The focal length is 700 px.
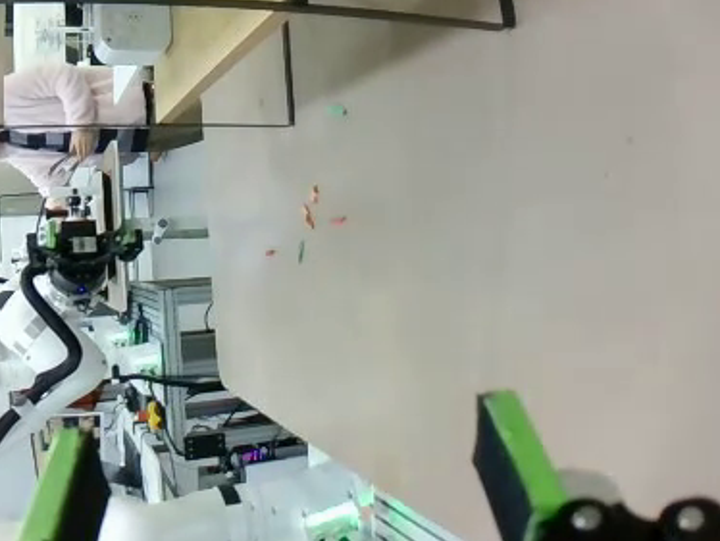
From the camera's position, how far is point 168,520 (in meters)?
0.892

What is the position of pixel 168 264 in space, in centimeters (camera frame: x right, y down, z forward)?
(-89.8, -2.1, 318.3)

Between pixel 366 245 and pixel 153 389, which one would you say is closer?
pixel 366 245

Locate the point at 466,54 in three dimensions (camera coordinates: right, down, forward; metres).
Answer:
(0.080, -0.155, 0.485)

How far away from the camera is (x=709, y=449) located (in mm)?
324

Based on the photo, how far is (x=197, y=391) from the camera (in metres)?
2.510

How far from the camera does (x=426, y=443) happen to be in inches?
22.79

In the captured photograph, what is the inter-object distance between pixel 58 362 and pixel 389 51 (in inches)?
27.00

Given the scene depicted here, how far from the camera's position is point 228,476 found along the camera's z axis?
8.592 ft

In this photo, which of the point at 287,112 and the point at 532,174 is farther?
the point at 287,112

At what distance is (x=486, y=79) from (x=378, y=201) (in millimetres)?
184

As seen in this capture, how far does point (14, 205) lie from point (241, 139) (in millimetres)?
5315

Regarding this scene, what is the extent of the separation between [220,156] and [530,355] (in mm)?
733

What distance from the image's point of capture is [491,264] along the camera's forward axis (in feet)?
1.588

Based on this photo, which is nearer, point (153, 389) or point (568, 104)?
point (568, 104)

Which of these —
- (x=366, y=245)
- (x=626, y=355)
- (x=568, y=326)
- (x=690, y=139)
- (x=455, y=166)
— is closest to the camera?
(x=690, y=139)

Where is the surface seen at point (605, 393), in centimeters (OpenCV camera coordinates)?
(14.7, 7.4, 39.4)

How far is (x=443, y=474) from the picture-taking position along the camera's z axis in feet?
1.829

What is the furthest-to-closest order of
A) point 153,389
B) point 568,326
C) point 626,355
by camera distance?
point 153,389, point 568,326, point 626,355

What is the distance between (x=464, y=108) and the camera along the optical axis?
0.494 meters

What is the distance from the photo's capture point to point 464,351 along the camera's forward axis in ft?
1.718

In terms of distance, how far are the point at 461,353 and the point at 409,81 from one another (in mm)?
223

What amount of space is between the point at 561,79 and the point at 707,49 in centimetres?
11.1
